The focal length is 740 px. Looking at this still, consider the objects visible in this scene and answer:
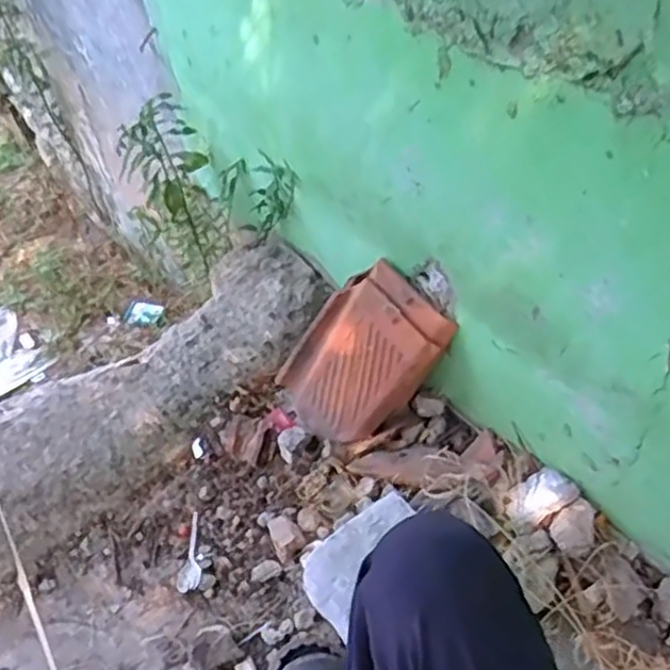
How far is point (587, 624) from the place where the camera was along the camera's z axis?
101.9 cm

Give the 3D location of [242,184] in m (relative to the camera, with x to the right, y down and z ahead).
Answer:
(-0.185, -0.298, 1.547)

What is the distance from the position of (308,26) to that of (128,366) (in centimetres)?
68.4

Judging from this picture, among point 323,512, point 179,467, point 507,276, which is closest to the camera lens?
point 507,276

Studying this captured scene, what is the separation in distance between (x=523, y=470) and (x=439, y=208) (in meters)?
0.433

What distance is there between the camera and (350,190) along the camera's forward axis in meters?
1.270

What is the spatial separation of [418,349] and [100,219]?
5.999 ft

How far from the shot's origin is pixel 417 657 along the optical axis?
1.743 ft

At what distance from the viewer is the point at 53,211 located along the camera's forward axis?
2.773 m

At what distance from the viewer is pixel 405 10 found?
96.8cm

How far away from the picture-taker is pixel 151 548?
1.209 m

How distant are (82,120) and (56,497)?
4.716 feet

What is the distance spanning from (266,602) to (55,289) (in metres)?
1.454

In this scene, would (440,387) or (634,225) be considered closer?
(634,225)

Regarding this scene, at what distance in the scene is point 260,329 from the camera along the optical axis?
1.439 metres

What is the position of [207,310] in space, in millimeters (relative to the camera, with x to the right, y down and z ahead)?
(-250, -44, 1483)

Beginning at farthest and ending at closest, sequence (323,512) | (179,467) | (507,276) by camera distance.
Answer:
(179,467) > (323,512) > (507,276)

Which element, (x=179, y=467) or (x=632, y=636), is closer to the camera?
(x=632, y=636)

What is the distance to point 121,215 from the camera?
2469 mm

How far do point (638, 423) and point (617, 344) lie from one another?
0.390ft

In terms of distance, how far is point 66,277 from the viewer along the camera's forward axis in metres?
2.376

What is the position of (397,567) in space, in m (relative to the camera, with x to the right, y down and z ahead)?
(0.049, 0.182, 0.559)

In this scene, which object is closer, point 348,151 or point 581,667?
point 581,667
